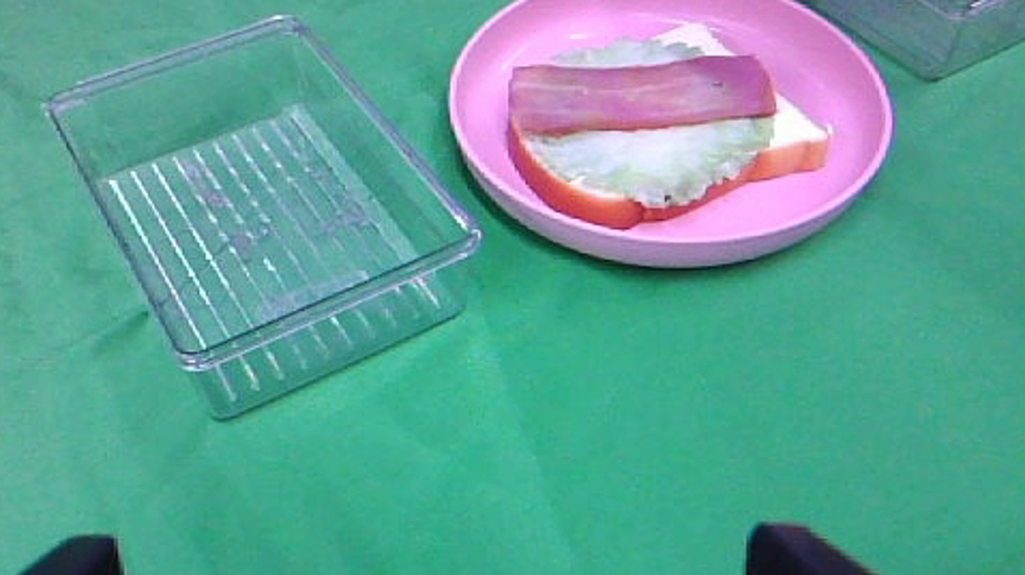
The maximum extent of the bacon strip located at 554,99 is roughly 126 millimeters.
The actual distance between the plate located at 822,71 and the bacon strip located at 554,99 is close to 145 millimeters.
The plate located at 822,71 lies at roughly 544 millimeters from the camera.
